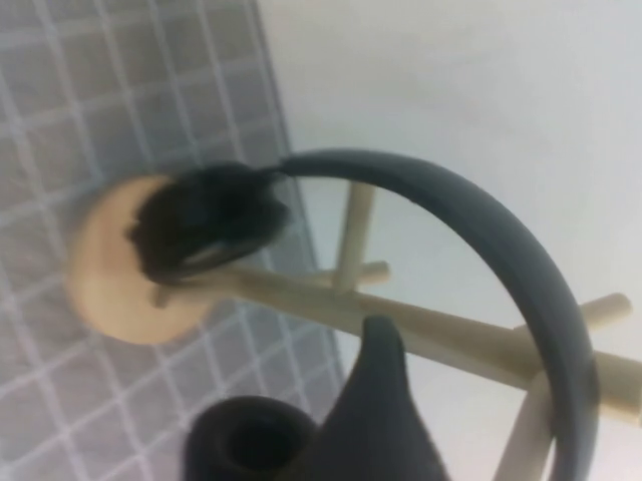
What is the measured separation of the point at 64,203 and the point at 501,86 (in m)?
0.272

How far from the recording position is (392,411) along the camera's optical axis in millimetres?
79

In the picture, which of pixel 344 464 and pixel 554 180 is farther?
pixel 554 180

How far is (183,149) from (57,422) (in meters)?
0.190

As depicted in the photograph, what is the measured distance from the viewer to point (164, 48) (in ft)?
1.295

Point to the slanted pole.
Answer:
(431,332)

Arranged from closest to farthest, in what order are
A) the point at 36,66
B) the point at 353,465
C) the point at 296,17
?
the point at 353,465, the point at 36,66, the point at 296,17

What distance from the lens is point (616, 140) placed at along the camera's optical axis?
13.90 inches

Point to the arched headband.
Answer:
[482,215]

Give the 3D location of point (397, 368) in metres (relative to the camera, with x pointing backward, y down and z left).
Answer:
(-0.092, 0.018, -0.013)

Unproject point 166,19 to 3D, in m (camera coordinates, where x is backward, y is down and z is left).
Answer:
(-0.395, -0.148, 0.095)

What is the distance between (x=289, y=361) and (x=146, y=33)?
299mm

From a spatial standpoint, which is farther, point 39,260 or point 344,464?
point 39,260

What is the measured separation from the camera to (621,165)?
14.03 inches

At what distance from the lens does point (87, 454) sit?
394 mm

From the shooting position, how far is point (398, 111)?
42.8 cm

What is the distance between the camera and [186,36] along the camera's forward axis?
0.410 m

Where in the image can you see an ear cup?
(205, 220)

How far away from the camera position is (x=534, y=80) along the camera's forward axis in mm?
367

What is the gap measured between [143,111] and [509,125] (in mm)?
230
